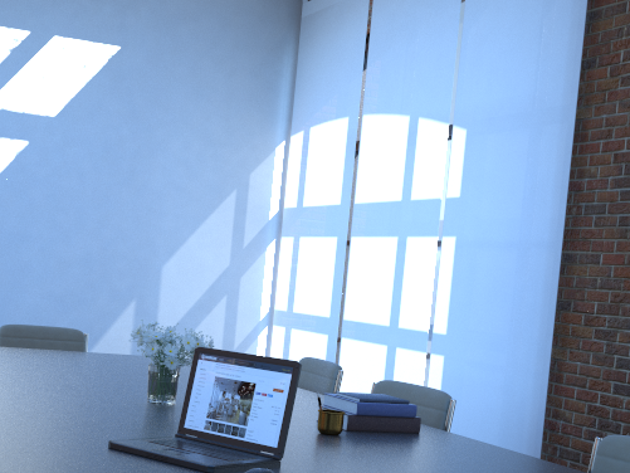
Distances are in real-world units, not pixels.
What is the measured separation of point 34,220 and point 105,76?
1.30m

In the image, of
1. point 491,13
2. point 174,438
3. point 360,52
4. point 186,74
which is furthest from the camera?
point 186,74

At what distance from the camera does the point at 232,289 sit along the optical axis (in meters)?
9.47

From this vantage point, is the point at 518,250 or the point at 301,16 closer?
the point at 518,250

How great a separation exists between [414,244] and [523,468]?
4.28 m

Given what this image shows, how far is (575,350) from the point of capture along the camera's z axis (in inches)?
240

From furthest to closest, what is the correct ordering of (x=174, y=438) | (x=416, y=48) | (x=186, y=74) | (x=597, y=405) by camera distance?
(x=186, y=74), (x=416, y=48), (x=597, y=405), (x=174, y=438)

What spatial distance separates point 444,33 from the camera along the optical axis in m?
7.53

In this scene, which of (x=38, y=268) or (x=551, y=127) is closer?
(x=551, y=127)

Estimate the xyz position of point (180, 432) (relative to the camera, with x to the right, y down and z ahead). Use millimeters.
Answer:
(-385, 560, 3148)

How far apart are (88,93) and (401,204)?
2.83 metres

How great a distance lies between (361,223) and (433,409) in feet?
12.7

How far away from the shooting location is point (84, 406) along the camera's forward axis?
375 centimetres

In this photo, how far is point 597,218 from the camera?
6.06 m

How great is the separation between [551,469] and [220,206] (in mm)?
6314

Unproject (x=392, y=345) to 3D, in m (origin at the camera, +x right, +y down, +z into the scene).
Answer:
(0.53, 0.75, 7.68)

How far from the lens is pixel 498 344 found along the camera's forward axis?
21.6ft

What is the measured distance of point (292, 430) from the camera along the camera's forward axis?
367cm

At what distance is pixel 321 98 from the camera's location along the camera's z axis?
29.9 ft

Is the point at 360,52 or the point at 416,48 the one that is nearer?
the point at 416,48

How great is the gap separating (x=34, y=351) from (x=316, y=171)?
3.73 m

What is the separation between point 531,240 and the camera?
6425 millimetres

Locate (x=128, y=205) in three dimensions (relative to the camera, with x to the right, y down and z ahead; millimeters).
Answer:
(-1524, -253, 9081)
